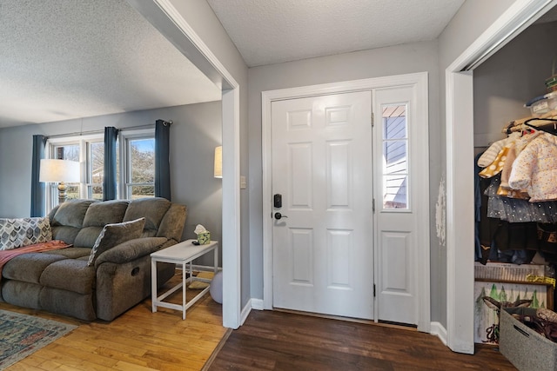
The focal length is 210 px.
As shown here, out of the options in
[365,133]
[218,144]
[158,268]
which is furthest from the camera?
[218,144]

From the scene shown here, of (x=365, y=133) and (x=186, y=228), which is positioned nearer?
(x=365, y=133)

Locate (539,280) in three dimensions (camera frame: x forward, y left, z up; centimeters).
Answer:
(146, -185, -67)

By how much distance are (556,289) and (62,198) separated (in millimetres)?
5989

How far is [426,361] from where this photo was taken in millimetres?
1381

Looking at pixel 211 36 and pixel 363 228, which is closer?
pixel 211 36

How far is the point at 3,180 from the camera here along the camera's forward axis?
3.98 m

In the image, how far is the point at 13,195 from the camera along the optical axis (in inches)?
155

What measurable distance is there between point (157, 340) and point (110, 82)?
273 cm

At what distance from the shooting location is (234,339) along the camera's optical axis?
62.7 inches

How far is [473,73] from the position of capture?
1.60 meters

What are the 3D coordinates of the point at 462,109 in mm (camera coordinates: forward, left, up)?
(1443, -1292, 538)

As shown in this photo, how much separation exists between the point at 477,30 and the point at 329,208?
1.49 metres

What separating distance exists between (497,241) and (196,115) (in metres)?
3.49

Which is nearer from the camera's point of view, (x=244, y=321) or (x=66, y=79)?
(x=244, y=321)

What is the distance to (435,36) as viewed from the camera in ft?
5.33

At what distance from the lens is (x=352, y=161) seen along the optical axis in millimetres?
1799

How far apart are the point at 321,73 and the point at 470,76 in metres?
1.08

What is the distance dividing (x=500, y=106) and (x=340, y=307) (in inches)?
80.8

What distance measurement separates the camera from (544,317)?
4.30ft

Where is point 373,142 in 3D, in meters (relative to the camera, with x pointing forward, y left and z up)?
(1.76, -0.81, 0.36)

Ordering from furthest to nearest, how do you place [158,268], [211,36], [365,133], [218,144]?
[218,144] > [158,268] > [365,133] > [211,36]

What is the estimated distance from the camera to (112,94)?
2.70m
